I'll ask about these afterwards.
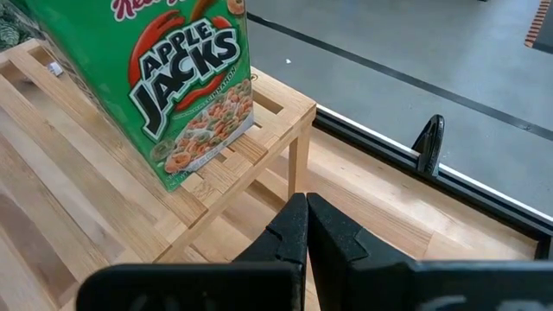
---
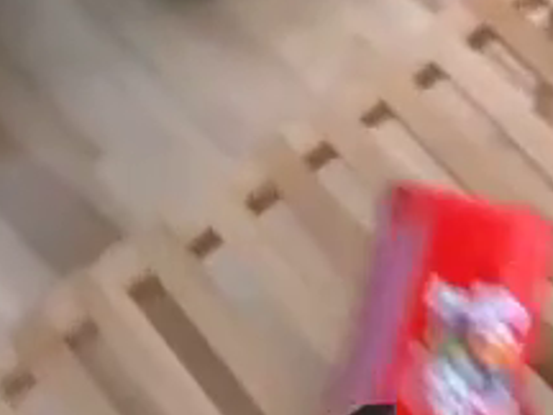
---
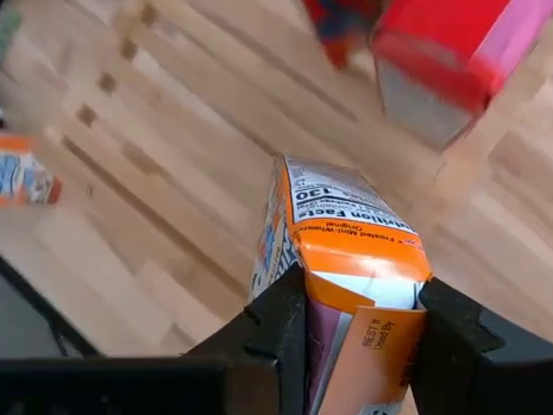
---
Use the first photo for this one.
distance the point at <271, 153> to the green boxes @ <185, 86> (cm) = 8.1
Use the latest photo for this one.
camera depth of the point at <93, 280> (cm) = 49.0
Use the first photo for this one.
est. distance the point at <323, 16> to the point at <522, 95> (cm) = 142.3
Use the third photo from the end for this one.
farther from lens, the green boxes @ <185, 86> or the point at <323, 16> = point at <323, 16>
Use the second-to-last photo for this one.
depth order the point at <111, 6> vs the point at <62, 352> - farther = point at <111, 6>
